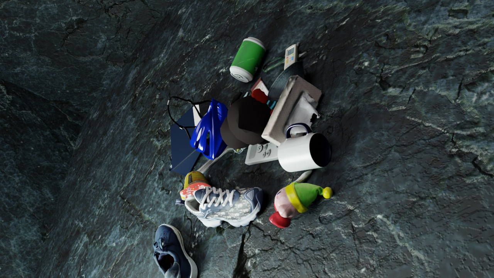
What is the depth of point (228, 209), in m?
0.909
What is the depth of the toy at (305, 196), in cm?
79.6
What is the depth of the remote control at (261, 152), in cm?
99.7
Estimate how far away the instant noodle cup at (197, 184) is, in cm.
112.9
